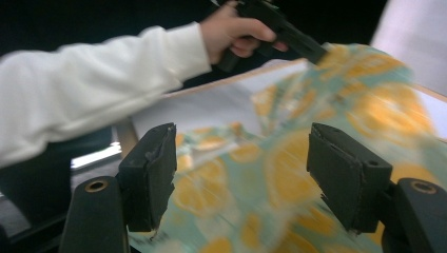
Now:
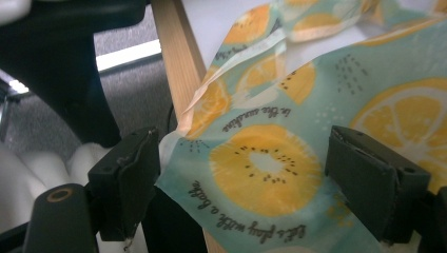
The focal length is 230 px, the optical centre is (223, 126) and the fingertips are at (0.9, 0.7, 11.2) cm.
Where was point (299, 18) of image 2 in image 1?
[201, 139]
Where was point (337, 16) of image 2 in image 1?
[221, 137]
